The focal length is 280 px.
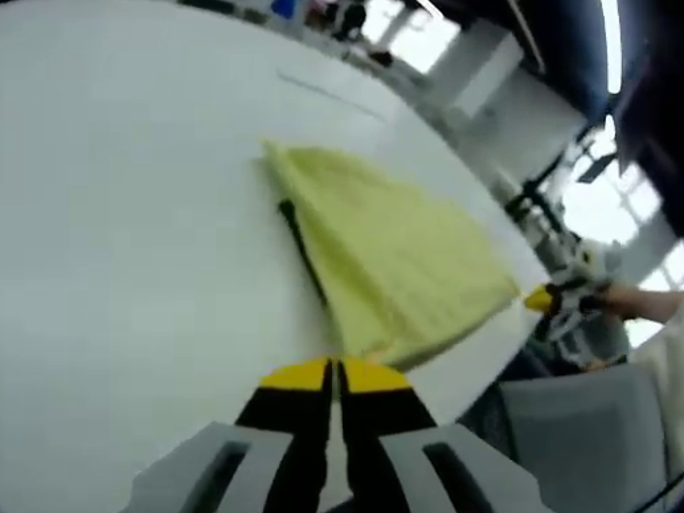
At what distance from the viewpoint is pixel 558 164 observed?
30.65 inches

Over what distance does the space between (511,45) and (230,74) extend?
491.1 cm

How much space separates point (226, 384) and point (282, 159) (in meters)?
0.17

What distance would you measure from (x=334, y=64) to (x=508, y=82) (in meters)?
5.21

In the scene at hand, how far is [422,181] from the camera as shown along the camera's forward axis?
484 millimetres

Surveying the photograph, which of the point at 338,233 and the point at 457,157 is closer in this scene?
the point at 338,233

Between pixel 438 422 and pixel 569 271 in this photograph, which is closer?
pixel 438 422

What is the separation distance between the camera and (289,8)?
1.61m

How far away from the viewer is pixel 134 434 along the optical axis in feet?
0.26

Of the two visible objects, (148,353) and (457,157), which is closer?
(148,353)

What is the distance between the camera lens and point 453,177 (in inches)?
25.85

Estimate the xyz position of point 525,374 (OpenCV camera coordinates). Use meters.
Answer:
(0.651, 0.427, 0.776)

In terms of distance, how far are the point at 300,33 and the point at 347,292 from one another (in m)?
2.43

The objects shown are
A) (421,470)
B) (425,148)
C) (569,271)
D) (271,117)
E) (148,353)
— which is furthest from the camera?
(425,148)

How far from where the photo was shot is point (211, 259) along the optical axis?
16.0cm

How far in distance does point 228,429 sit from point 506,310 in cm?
40.1

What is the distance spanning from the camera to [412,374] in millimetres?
191

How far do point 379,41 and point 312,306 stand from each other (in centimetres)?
793.8

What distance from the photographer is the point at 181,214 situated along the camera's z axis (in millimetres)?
164

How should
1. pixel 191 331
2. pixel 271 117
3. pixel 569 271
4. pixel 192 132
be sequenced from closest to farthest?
pixel 191 331 → pixel 192 132 → pixel 271 117 → pixel 569 271

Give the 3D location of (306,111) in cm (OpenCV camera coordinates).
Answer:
(-5.5, -22.5, 39.4)

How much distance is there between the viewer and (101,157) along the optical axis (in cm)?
14.2

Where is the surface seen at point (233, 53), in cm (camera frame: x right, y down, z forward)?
(-21.1, -39.7, 41.6)
